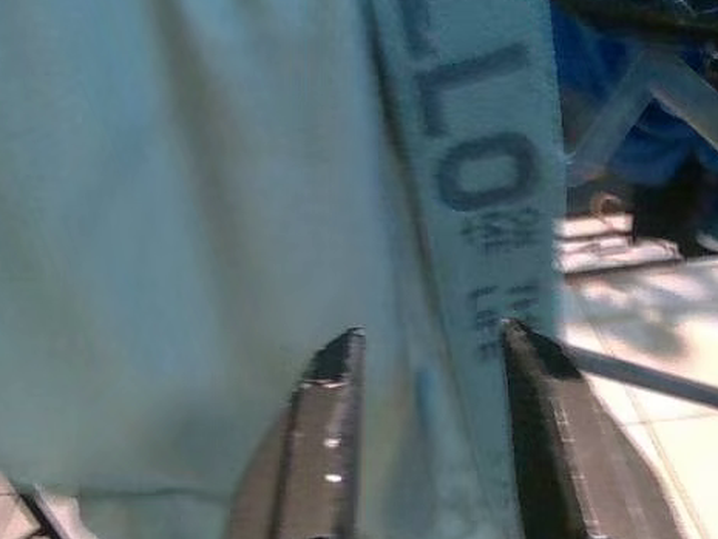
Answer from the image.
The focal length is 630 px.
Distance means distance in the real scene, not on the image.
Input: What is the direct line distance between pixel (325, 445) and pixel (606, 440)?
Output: Roughly 3.6 centimetres
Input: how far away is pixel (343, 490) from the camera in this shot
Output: Roughly 7.6 centimetres
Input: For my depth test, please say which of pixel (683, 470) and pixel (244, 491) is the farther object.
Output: Pixel (683, 470)
